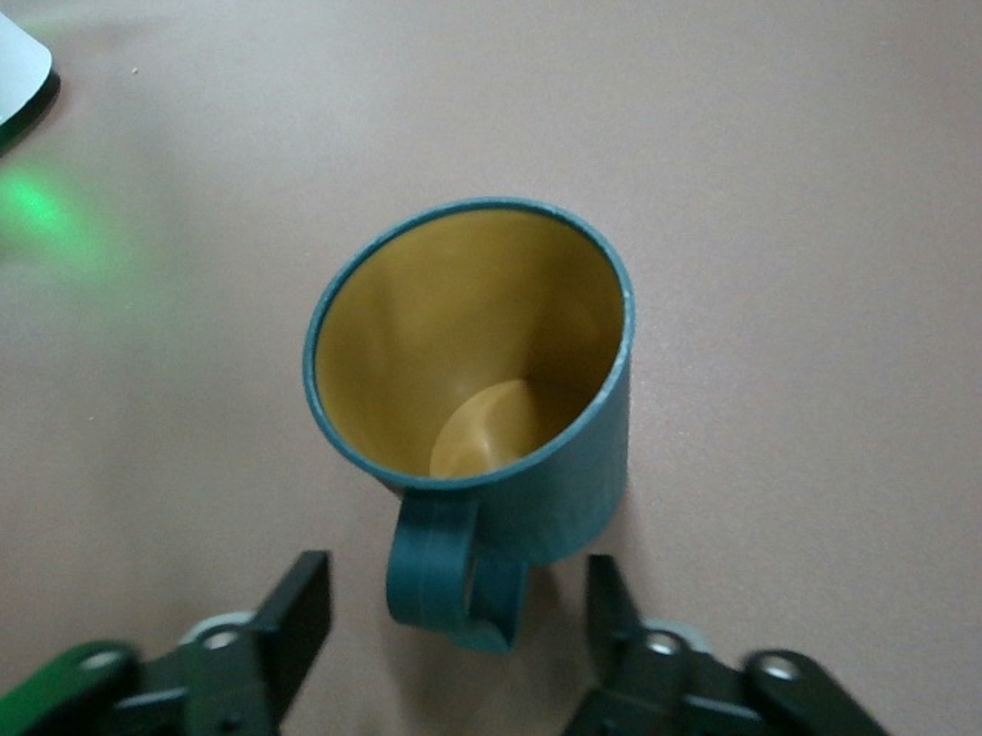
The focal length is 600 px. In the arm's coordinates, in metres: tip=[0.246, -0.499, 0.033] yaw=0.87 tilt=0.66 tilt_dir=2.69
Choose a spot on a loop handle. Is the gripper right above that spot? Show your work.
Loop handle: pixel (453, 583)
Going straight down, the gripper lands at: (458, 599)
Offset right in the picture ≈ 0.010 m
Offset up in the picture ≈ -0.005 m (measured in the arm's xy plane; from this camera angle, the point appears above the landing spot)
Picture right, in the arm's axes = (cos(yaw), sin(yaw)) = (cos(0.87), sin(0.87)) = (0.645, 0.764)
Picture up, in the arm's axes = (-sin(yaw), cos(yaw)) = (-0.764, 0.645)
Move = offset right × picture right + offset up × picture up = 0.010 × (0.645, 0.764) + (-0.005) × (-0.764, 0.645) = (0.010, 0.004) m
Target = tip + move = (0.246, -0.499) + (0.010, 0.004) = (0.256, -0.495) m
Length of the move = √(0.010² + 0.004²) = 0.011 m
Lined up (within 0.02 m)? 0.011 < 0.02, so yes
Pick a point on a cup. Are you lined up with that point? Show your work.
Cup: pixel (468, 376)
Going straight down, the gripper lands at: (458, 599)
Offset right in the picture ≈ -0.003 m
Offset up in the picture ≈ 0.085 m
Picture right, in the arm's axes = (cos(yaw), sin(yaw)) = (cos(0.87), sin(0.87)) = (0.645, 0.764)
Picture up, in the arm's axes = (-sin(yaw), cos(yaw)) = (-0.764, 0.645)
Move = offset right × picture right + offset up × picture up = -0.003 × (0.645, 0.764) + 0.085 × (-0.764, 0.645) = (-0.067, 0.053) m
Target = tip + move = (0.246, -0.499) + (-0.067, 0.053) = (0.179, -0.446) m
Length of the move = √((-0.067)² + 0.053²) = 0.085 m
Lined up (within 0.02 m)? 0.085 ≥ 0.02, so no
